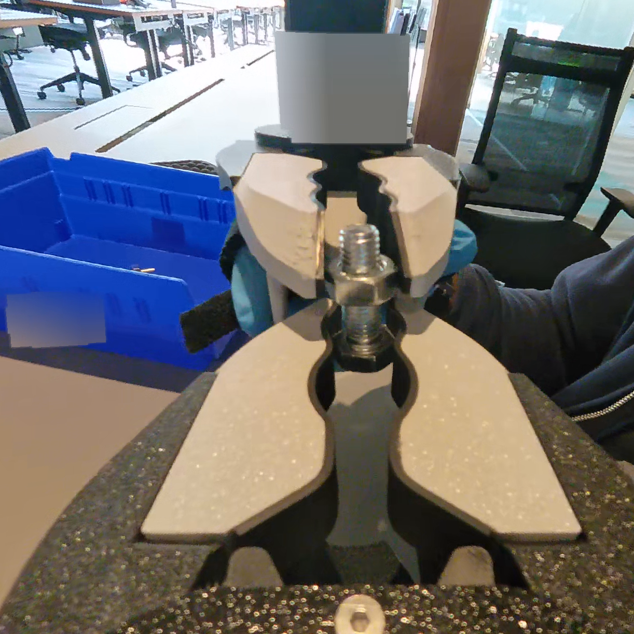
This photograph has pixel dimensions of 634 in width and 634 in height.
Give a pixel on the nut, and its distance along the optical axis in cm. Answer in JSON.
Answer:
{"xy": [358, 280], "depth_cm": 9.8}

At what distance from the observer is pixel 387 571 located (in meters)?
0.247

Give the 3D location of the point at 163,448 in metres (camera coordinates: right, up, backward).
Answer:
(-0.027, -0.024, -0.078)

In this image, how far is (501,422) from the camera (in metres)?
0.076

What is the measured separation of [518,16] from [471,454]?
4.704 metres

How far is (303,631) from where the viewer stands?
4.6 centimetres

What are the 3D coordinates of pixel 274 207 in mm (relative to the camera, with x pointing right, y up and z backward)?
(-10, 30, -121)

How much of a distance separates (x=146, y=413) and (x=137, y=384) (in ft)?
0.114

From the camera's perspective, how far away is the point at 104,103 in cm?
114.0

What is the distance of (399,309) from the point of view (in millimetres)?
114

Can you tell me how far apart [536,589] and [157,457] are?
0.063 m

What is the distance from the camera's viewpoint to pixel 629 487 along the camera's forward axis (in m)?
0.062

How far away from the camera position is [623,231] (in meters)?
2.706

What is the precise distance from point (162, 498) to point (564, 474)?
67 mm

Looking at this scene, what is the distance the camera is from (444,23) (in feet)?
4.758
